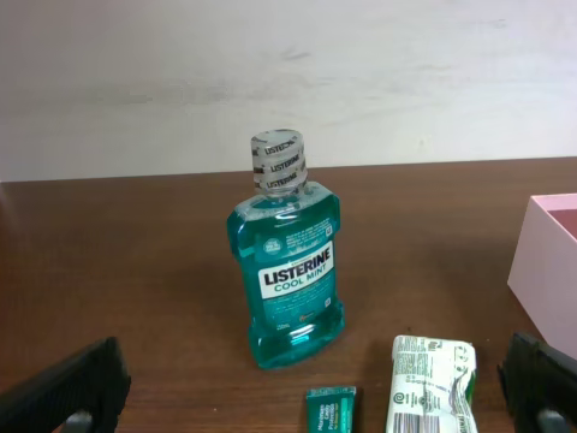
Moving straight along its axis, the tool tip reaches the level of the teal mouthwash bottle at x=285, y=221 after 142 millimetres.
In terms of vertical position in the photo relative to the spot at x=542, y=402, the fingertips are further up.
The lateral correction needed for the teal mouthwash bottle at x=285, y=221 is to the left.
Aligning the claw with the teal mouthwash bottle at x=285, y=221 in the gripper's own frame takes 19 millimetres left and 35 millimetres down.
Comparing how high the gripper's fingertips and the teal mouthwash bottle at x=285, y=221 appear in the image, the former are lower.
